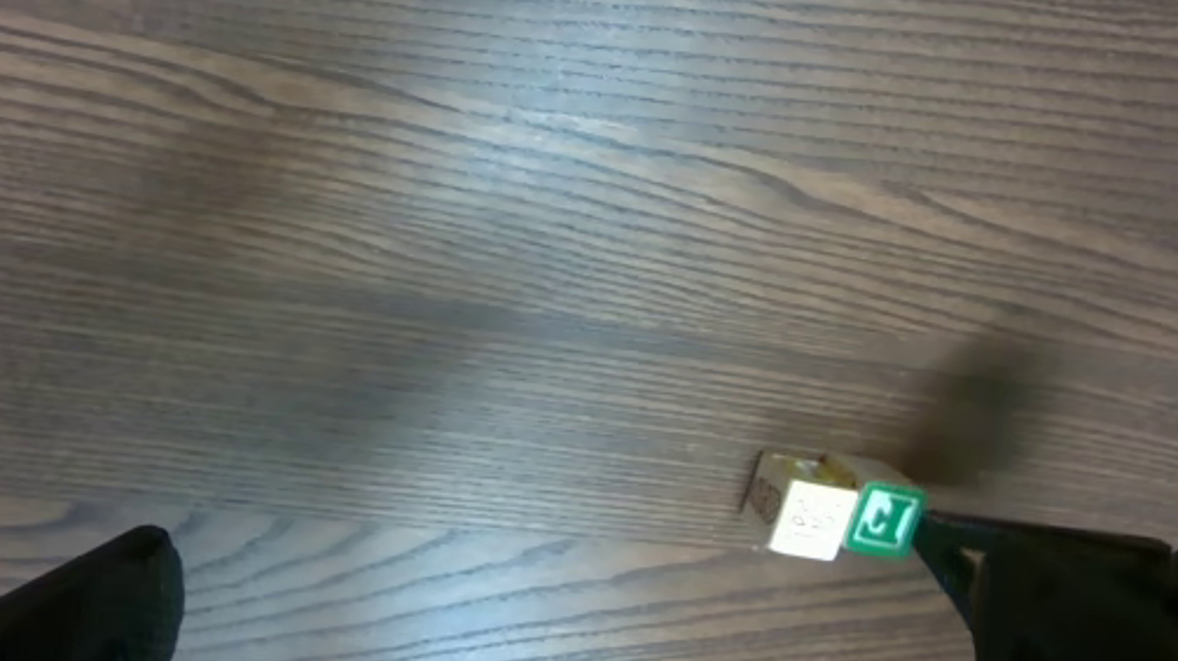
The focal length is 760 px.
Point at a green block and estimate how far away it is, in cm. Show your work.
Position in the image: (887, 515)
Opposite edges: (873, 555), (897, 484)
Span in the image = sqrt((897 - 873)**2 + (555 - 484)**2) = 75 px
Actual span ~ 3.1 cm
Depth = focal length * actual span / span in the image = 760 * 3.1 / 75 = 31.4 cm
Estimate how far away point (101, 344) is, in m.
0.256
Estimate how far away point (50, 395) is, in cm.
25.6
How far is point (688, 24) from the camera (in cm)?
27.3
